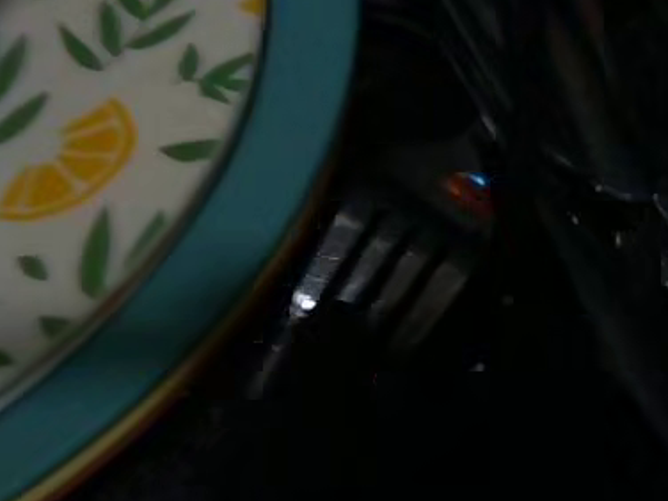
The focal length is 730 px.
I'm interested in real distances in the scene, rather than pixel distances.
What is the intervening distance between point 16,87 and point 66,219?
0.025 m

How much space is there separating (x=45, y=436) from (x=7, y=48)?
0.061 meters

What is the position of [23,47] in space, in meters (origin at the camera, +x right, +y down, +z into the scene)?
(-0.046, -0.030, 0.109)

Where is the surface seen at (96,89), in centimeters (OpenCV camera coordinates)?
(-3.3, -2.3, 10.5)

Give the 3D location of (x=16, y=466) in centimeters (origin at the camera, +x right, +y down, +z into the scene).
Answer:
(-3.1, 2.1, 7.5)

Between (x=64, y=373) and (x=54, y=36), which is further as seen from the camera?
(x=54, y=36)

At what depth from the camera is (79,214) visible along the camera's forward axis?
95mm

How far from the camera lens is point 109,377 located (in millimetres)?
80

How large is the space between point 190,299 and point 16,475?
0.025 meters

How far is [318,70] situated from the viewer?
4.09 inches

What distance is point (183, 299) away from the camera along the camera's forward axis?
3.39 inches

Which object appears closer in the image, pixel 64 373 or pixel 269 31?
pixel 64 373

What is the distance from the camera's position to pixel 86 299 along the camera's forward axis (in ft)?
0.286

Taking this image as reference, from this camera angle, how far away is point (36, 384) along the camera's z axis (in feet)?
0.265

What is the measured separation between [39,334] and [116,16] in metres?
0.051

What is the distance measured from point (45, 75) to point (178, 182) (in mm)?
30

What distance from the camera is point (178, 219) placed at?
0.302 feet

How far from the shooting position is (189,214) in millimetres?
93

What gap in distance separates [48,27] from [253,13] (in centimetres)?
3.1

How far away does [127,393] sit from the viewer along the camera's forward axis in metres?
0.078
